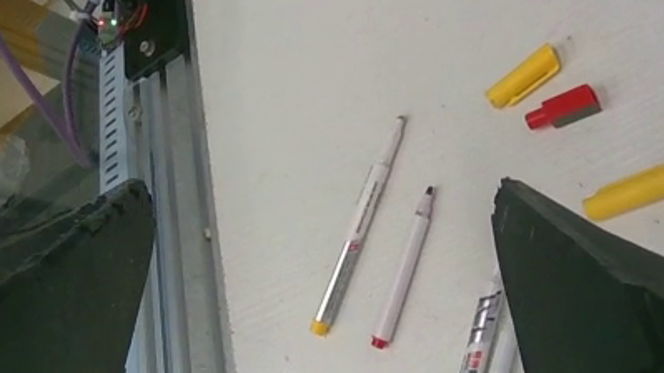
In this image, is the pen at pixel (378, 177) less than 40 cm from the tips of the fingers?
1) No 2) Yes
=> 2)
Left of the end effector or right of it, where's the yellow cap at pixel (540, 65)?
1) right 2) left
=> 1)
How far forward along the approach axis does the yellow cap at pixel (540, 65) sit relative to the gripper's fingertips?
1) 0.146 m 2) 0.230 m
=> 1)
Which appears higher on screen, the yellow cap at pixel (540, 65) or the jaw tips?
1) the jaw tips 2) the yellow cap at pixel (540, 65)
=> 2)
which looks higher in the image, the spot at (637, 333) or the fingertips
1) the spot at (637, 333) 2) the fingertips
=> 2)
